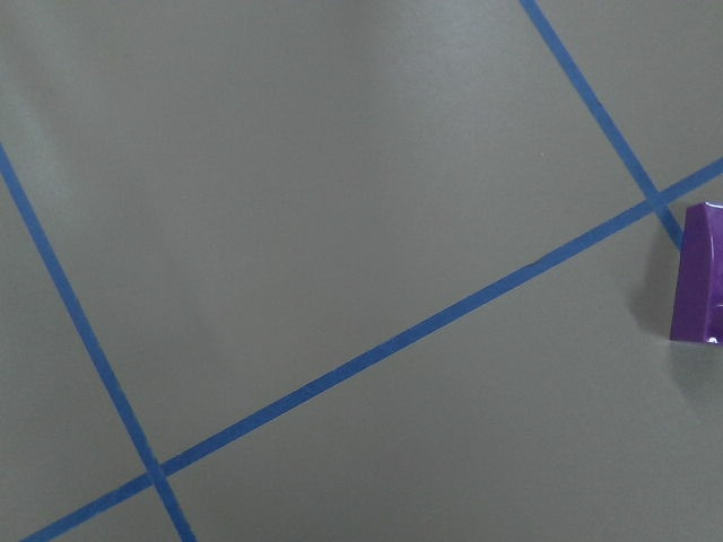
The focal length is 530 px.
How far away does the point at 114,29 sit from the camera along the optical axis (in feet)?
1.295

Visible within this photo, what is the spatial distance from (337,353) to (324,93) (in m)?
0.189

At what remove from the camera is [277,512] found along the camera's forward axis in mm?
363

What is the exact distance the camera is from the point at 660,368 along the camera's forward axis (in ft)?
1.178

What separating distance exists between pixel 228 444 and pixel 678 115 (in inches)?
15.51

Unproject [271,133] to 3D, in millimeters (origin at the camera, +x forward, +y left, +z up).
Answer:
(384, 66, 102)

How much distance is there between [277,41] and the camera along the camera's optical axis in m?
0.389

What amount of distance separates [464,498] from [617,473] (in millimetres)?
104

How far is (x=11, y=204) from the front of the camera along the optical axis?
38.8 centimetres

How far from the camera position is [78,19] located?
0.397 m

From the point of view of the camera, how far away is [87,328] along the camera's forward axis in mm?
379

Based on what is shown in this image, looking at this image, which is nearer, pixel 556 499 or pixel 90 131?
pixel 556 499

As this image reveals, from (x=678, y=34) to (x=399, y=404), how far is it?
0.333m

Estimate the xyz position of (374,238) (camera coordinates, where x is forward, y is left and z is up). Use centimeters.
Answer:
(37.5, -0.9, 2.5)

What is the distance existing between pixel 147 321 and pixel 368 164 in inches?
7.68

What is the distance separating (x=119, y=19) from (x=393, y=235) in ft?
0.868

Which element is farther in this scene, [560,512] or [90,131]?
[90,131]

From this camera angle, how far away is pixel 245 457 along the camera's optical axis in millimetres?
367

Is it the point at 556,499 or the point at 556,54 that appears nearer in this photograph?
the point at 556,499

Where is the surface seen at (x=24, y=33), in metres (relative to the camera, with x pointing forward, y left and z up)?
(0.398, 0.258, 0.184)

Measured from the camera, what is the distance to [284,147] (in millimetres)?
382
